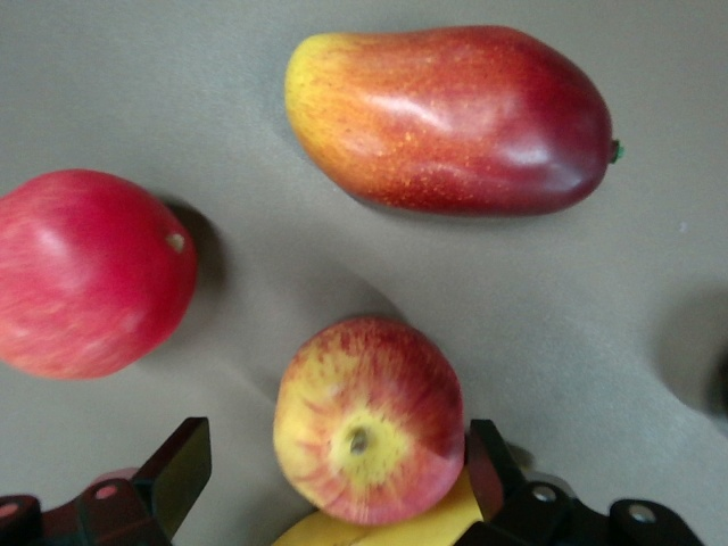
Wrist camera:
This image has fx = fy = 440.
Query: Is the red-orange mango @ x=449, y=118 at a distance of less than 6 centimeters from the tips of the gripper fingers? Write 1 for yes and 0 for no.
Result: 0
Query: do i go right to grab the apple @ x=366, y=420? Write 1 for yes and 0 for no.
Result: 1
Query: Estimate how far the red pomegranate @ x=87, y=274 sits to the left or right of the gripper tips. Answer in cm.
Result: 7.9 centimeters to the left
